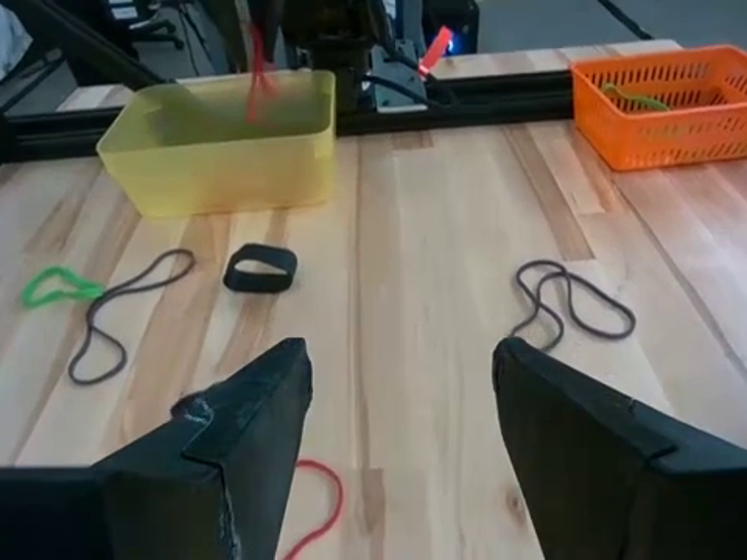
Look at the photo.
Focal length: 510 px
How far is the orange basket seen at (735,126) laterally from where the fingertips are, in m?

0.279 metres right

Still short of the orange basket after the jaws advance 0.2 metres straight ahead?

yep

